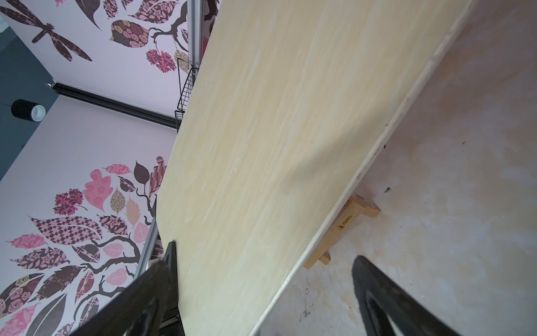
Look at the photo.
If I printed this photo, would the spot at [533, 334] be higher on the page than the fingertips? no
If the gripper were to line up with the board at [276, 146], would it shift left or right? right
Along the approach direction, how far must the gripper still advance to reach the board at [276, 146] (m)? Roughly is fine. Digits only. 0.08
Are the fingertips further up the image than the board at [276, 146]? no
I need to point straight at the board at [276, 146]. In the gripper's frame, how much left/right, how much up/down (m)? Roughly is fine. 0.01 to the right, 0.03 up
